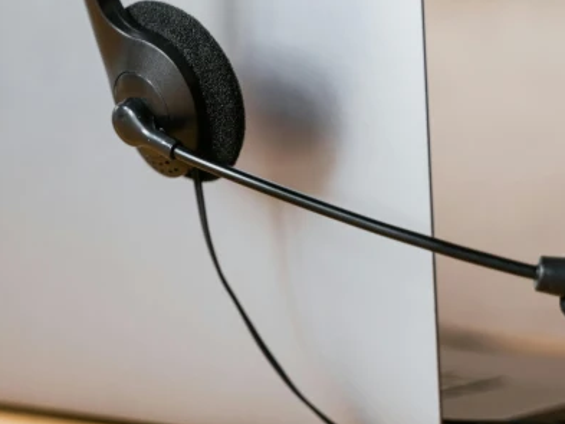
### Does the ear cup at pixel (204, 74) fall at a range of less than 30 inches from the camera?
yes

### From the camera, how far is the microphone boom arm at pixel (167, 145) in inches? Reply in plain English.
Roughly 21.3 inches from the viewpoint.

### Quick sanity check: the spot at pixel (26, 355) more than 20 inches out from the camera?
yes

### I'm checking: the spot at pixel (85, 276) further than 60 inches from the camera?
no

### For this image, determine the depth of the spot at pixel (32, 347). [inches] Reply in plain English.
Estimated at 24.6 inches.

### depth of the spot at pixel (15, 95)
[inches] Reply in plain English.
The depth is 24.3 inches.

